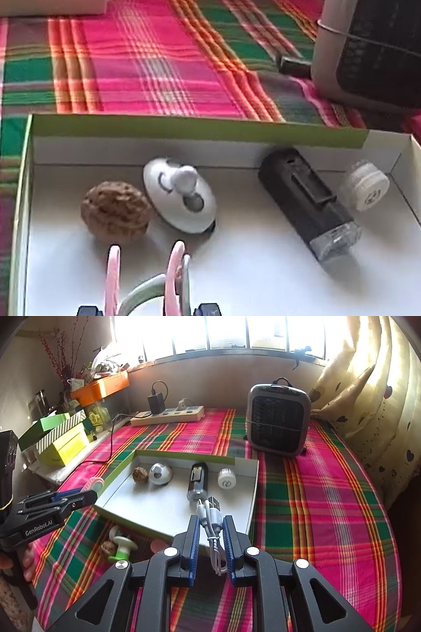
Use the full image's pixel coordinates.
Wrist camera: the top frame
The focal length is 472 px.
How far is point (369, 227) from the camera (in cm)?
25.6
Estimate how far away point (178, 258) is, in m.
0.134
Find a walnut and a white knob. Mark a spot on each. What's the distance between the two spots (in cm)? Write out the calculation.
Walnut: pixel (116, 211), depth ~ 21.1 cm
White knob: pixel (181, 195), depth ~ 22.5 cm
Gap across the image ~ 3.1 cm
Depth gap = 22.5 - 21.1 = 1.4 cm
Total distance = sqrt(gap across the image**2 + depth gap**2) = sqrt(3.1**2 + 1.4**2) = 3.4 cm
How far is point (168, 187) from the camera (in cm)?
22.5
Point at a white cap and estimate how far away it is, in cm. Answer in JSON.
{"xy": [364, 188], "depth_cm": 25.0}
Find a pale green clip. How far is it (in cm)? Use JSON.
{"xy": [138, 298], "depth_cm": 13.2}
